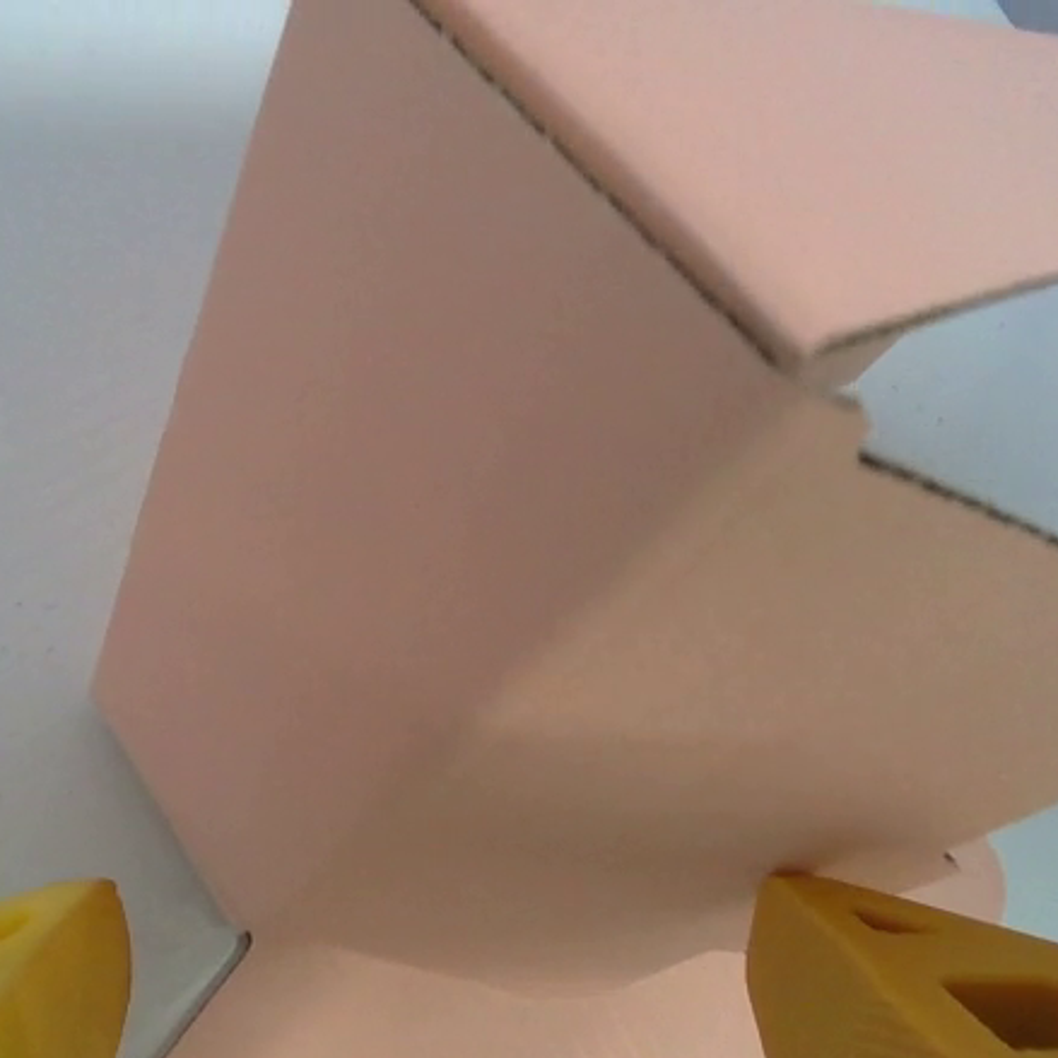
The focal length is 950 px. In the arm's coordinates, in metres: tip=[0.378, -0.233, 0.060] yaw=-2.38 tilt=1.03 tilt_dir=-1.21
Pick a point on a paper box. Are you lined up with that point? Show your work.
Paper box: at (384, 736)
Where the gripper would land if it went straight down: (440, 929)
Gap right in the picture ≈ -0.020 m
Gap up in the picture ≈ 0.011 m
Picture right, in the arm's axes = (cos(yaw), sin(yaw)) = (cos(-2.38), sin(-2.38)) = (-0.724, -0.690)
Picture up, in the arm's axes = (-sin(yaw), cos(yaw)) = (0.690, -0.724)
Move = gap right · picture right + gap up · picture up = -0.020 · (-0.724, -0.690) + 0.011 · (0.690, -0.724) = (0.022, 0.006) m
New position = tip + move = (0.378, -0.233) + (0.022, 0.006) = (0.400, -0.227) m
Distance to move = √(0.022² + 0.006²) = 0.023 m
Lined up (within 0.02 m)? 0.023 ≥ 0.02, so no
